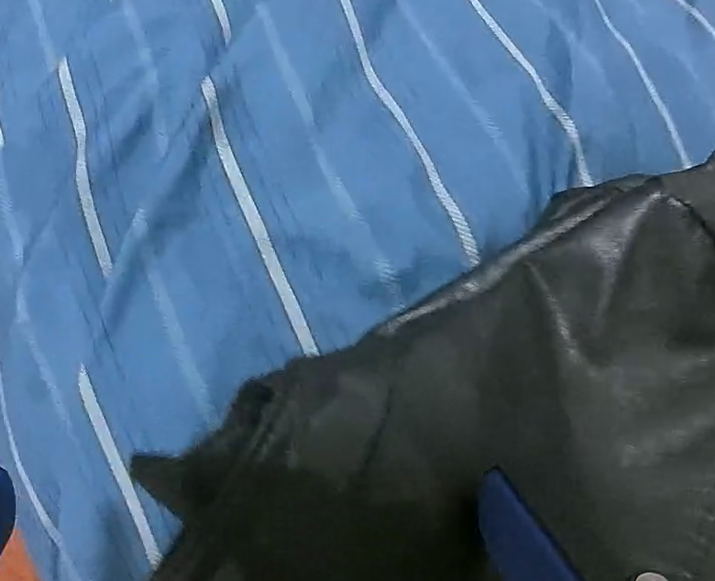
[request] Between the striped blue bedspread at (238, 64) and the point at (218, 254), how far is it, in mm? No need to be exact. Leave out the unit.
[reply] 85
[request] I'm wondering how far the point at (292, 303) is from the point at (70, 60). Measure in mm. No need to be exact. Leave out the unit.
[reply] 154
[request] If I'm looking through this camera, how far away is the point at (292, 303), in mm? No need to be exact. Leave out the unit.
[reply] 191
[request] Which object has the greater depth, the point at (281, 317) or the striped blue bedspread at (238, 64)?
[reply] striped blue bedspread at (238, 64)
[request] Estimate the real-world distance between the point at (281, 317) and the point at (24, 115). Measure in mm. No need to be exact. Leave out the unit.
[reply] 151
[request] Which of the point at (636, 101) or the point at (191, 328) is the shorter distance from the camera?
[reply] point at (191, 328)
